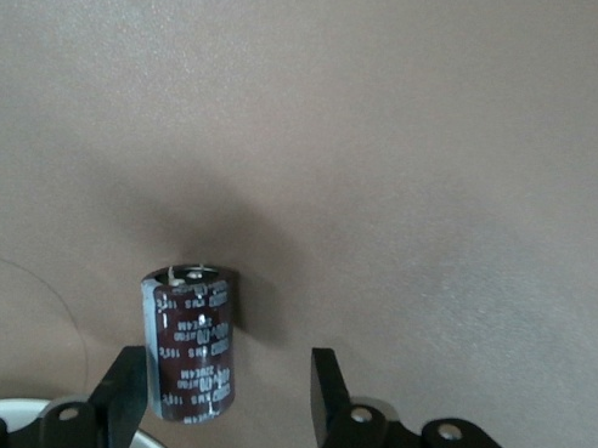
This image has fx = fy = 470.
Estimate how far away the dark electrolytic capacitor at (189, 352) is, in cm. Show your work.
Physical span ≈ 5.1 cm
Edges: (189, 265), (189, 423)
Span in the image = 423 - 265 = 158 px
Depth = focal length * physical span / span in the image = 470 * 5.1 / 158 = 15.2 cm
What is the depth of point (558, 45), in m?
0.161
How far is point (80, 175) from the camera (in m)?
0.168
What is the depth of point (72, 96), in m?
0.163
